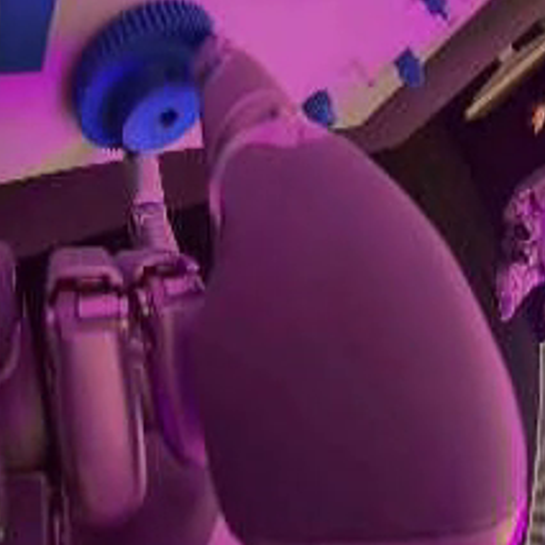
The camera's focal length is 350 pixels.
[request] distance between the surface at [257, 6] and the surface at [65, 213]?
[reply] 15.1cm
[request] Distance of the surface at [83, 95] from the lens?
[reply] 9.8cm
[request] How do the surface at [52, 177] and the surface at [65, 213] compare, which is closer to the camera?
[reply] The surface at [52, 177]
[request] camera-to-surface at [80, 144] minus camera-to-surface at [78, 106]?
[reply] 2.9cm
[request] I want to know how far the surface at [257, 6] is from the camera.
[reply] 12.1cm
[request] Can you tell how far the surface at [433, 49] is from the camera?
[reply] 29.4cm
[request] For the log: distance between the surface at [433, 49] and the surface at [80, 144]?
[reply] 32.3cm
